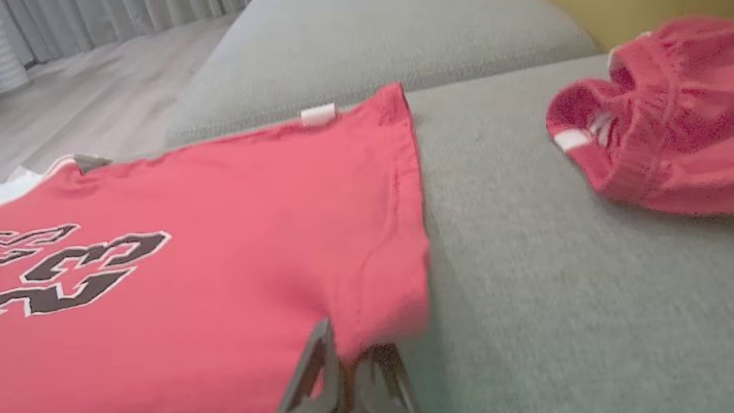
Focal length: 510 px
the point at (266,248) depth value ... 22.5 centimetres
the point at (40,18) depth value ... 359.5 centimetres
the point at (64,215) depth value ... 32.7 centimetres
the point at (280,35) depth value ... 78.2 centimetres
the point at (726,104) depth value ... 23.3 centimetres
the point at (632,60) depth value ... 27.8 centimetres
